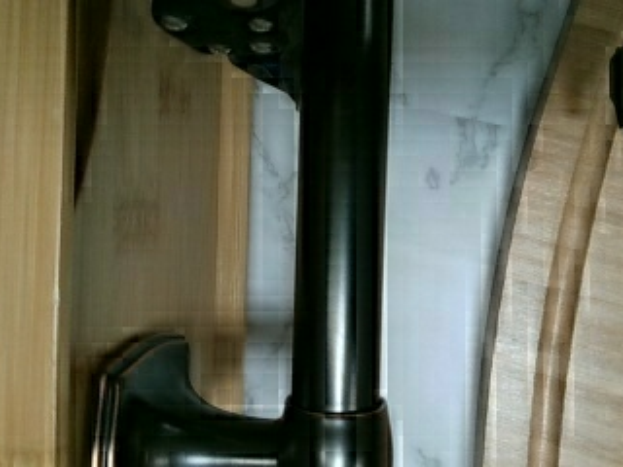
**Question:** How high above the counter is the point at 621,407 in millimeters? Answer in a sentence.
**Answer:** Measured up from the counter, the point at 621,407 is at 17 mm.

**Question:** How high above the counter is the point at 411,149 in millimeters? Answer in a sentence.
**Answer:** Relative to the counter, the height of the point at 411,149 is 0 mm.

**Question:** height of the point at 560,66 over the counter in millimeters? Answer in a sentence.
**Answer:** The point at 560,66 is 17 mm above the counter.

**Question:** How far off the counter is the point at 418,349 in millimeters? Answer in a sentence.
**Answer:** Relative to the counter, the height of the point at 418,349 is 0 mm.

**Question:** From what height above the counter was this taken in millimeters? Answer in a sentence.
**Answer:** The lens's height over the counter is 228 mm.

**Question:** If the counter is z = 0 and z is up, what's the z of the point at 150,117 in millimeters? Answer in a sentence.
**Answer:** Relative to the counter, the height of the point at 150,117 is 80 mm.

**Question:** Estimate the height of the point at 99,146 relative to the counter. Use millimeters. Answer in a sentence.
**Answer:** Relative to the counter, the height of the point at 99,146 is 107 mm.

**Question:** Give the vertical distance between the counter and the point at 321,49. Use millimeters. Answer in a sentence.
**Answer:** The point at 321,49 is 91 mm above the counter.

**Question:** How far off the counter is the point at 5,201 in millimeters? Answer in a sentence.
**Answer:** Measured up from the counter, the point at 5,201 is at 132 mm.

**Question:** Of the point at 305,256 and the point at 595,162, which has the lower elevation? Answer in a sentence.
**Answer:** Of the point at 305,256 and the point at 595,162, the point at 595,162 is lower.

